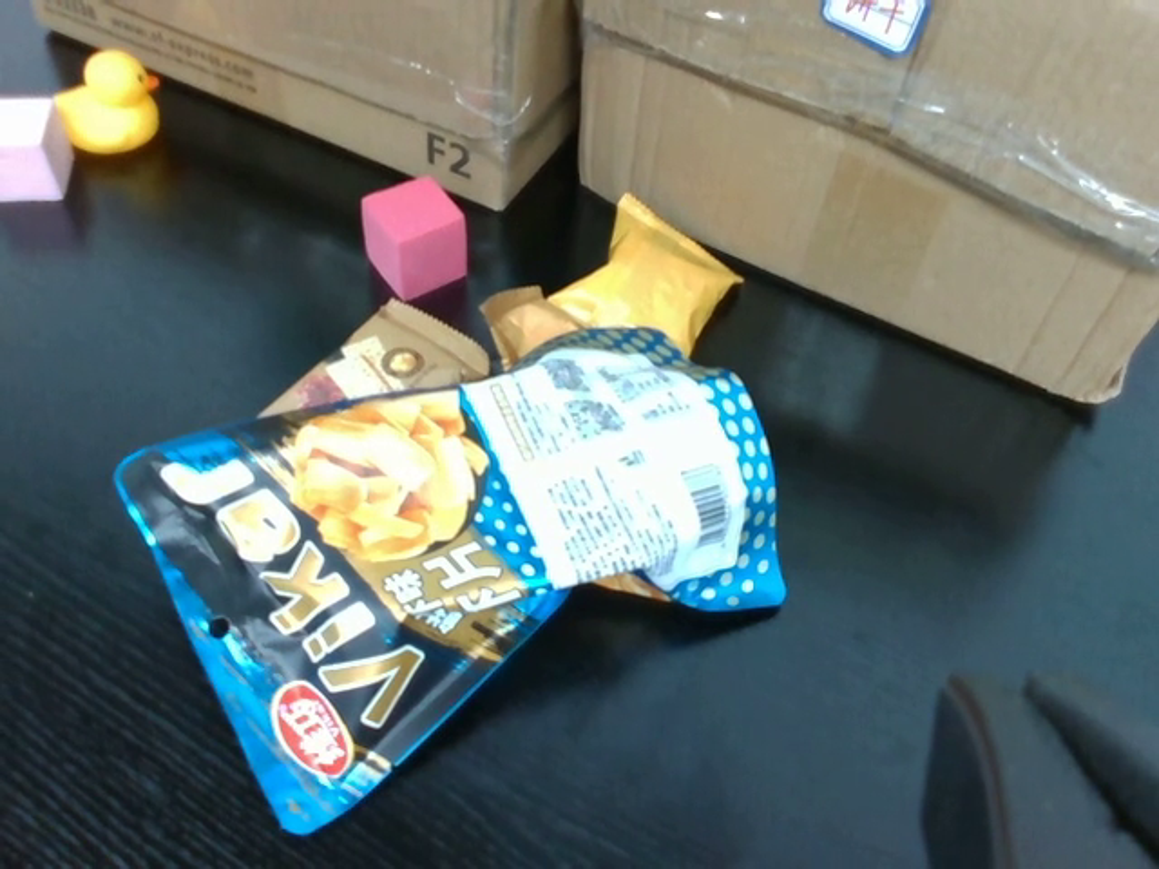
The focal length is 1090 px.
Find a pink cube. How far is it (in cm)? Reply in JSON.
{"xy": [411, 225], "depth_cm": 51.5}
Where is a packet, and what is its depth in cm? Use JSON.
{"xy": [359, 556], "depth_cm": 39.1}
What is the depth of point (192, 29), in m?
0.58
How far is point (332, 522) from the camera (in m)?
0.40
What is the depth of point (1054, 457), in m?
0.51
